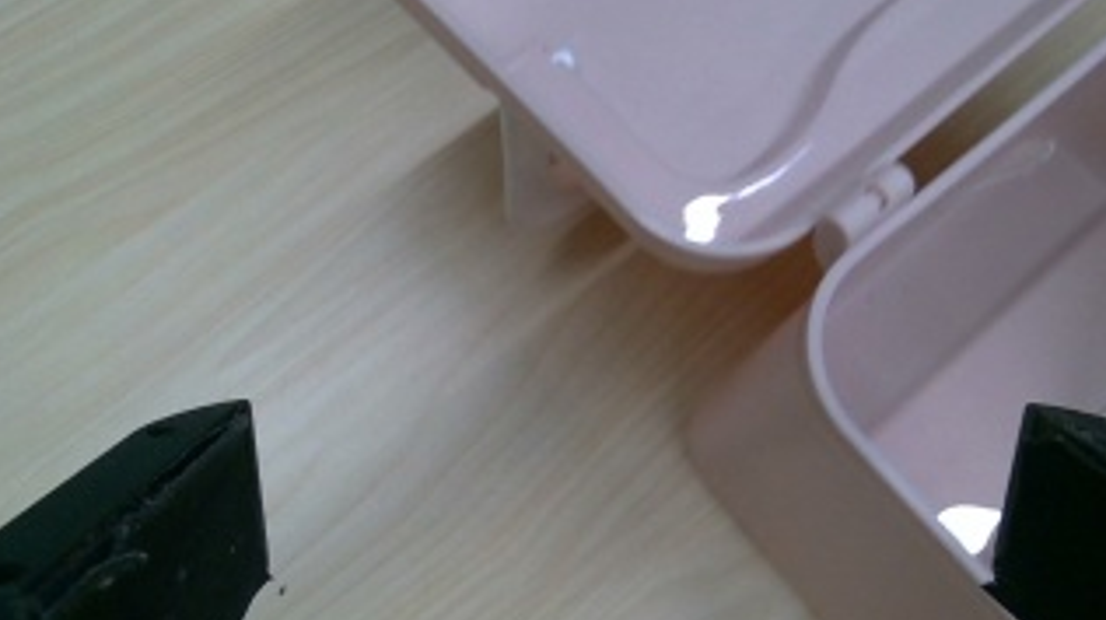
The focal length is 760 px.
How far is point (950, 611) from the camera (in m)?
0.17
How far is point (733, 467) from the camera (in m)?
0.23
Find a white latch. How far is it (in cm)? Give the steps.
Location: (887, 190)
Endpoints: (817, 249), (908, 173)
Apparent span = sqrt((908 - 817)^2 + (249 - 173)^2) = 119 px
Real span ≈ 2.6 cm
Distance from the camera = focal length * real span / apparent span = 760 * 2.6 / 119 = 16.6 cm
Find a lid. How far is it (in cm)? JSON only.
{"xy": [726, 89], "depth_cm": 18.8}
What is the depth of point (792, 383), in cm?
16.8
